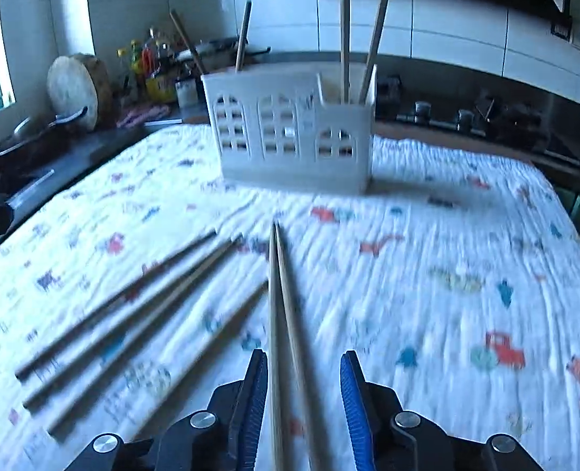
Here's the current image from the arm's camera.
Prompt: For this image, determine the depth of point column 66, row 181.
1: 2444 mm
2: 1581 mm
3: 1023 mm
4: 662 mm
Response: 4

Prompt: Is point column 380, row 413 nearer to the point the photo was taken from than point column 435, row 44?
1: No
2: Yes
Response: 2

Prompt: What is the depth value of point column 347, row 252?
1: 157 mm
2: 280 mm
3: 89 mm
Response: 2

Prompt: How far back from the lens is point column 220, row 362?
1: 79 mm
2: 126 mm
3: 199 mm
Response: 3

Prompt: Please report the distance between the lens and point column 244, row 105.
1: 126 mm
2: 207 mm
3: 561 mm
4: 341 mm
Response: 4

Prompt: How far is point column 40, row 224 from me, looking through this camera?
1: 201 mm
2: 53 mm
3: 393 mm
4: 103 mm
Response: 3

